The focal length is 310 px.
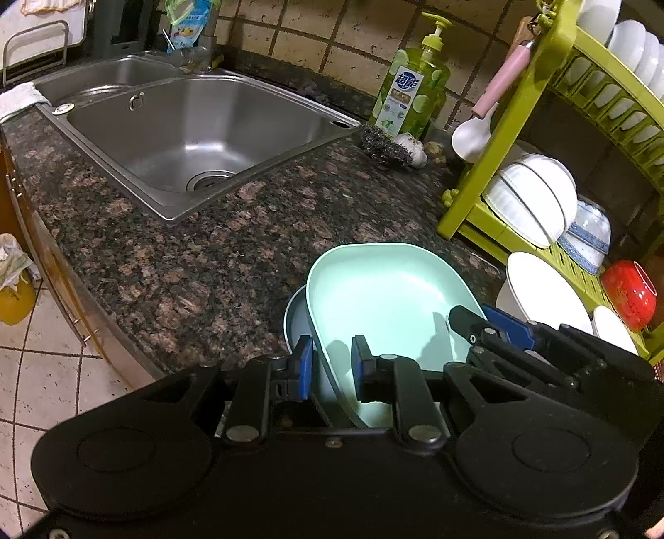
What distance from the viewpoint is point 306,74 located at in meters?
0.589

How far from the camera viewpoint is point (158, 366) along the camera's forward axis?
0.519 ft

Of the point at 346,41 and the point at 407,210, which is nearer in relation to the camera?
the point at 407,210

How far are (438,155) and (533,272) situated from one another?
0.335m

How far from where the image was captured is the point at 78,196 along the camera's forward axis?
0.219m

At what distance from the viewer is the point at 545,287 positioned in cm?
27.9

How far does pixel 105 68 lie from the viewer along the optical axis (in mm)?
553

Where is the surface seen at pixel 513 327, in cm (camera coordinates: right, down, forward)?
(11.9, 3.8, 18.1)

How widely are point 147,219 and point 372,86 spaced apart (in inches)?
20.79

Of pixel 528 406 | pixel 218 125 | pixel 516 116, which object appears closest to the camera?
pixel 528 406

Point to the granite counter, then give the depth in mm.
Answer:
(208,249), 232 mm

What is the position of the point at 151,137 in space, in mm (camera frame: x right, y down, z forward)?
(-403, -291, 544)

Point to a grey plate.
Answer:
(296, 328)

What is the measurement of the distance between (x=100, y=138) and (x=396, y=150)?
0.540m

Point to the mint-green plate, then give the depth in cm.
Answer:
[386, 299], 20.0 cm

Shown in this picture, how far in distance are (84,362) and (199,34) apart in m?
1.103

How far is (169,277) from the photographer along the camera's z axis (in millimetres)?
203

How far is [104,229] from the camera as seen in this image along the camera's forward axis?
0.208 m

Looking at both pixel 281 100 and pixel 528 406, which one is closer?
pixel 528 406

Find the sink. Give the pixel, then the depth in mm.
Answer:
(195,133), 635 mm

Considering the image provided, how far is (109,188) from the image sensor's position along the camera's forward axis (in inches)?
9.45
